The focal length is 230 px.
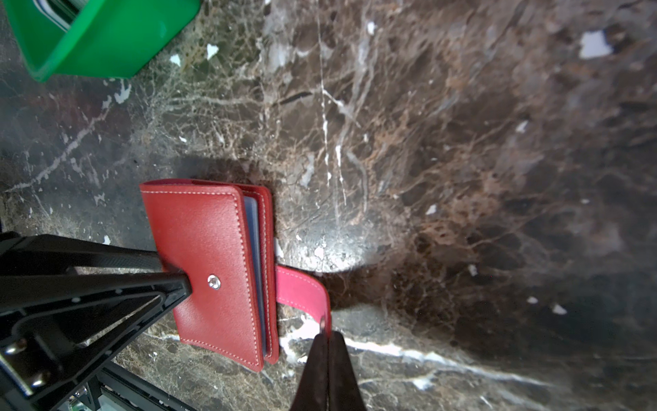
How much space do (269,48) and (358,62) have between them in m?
0.043

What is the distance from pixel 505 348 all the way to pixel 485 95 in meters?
0.091

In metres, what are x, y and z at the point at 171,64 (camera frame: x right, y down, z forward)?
(-0.088, -0.079, 0.131)

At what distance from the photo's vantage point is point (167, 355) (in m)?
0.206

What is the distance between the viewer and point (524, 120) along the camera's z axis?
7.5 cm

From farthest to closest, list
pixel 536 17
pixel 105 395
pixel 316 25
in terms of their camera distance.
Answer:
pixel 105 395
pixel 316 25
pixel 536 17

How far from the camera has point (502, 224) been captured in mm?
83

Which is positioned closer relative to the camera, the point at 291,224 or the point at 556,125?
the point at 556,125

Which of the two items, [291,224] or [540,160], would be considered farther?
[291,224]

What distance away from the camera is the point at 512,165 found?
0.079m

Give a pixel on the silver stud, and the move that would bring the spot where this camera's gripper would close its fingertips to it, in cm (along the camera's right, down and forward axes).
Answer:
(213,282), offset (-6.3, -1.4, 3.6)

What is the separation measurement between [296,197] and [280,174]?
1.4 centimetres

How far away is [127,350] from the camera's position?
240mm

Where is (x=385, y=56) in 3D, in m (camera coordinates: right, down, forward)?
(0.022, -0.056, 0.087)

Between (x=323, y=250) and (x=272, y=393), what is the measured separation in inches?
4.38

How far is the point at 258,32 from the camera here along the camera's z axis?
0.346 feet

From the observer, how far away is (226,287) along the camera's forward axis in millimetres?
128

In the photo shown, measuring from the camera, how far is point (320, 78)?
0.099 m
